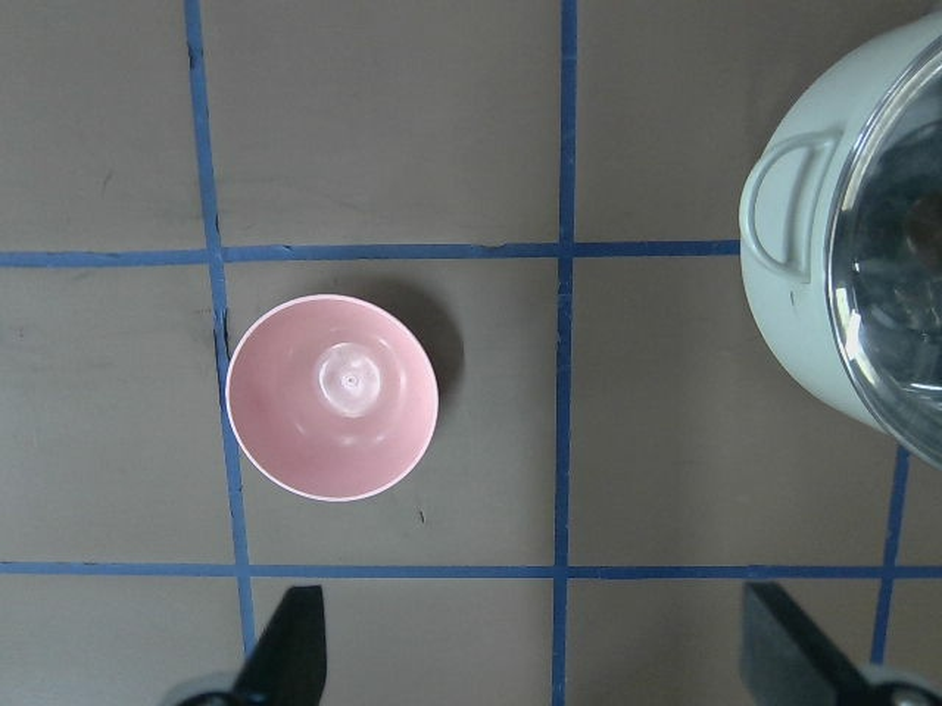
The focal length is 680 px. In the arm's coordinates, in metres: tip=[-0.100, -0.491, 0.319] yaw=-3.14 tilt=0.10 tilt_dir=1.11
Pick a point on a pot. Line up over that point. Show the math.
Pot: pixel (842, 191)
Where the gripper would land: (513, 349)
Gap right in the image ≈ 0.156 m
Gap up in the image ≈ 0.101 m
Image right, in the arm's axes = (cos(yaw), sin(yaw)) = (cos(-3.14), sin(-3.14)) = (-1.000, -0.002)
Image up, in the arm's axes = (-sin(yaw), cos(yaw)) = (0.002, -1.000)
Move = gap right * image right + gap up * image up = 0.156 * (-1.000, -0.002) + 0.101 * (0.002, -1.000) = (-0.156, -0.101) m
Goal = tip + move = (-0.100, -0.491) + (-0.156, -0.101) = (-0.256, -0.592) m
Length of the move = sqrt((-0.156)^2 + (-0.101)^2) = 0.186 m
Lined up already (within 0.02 m)? 0.186 >= 0.02, so no
